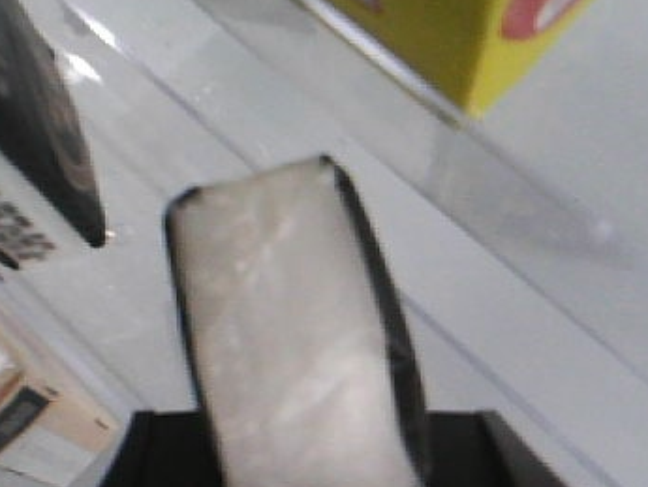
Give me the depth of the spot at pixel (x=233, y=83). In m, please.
approx. 0.303 m
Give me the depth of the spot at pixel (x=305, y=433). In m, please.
approx. 0.087 m
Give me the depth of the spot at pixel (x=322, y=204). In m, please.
approx. 0.094 m
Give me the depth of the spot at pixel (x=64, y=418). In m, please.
approx. 0.216 m
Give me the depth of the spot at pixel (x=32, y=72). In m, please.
approx. 0.166 m
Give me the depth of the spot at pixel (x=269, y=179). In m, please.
approx. 0.096 m
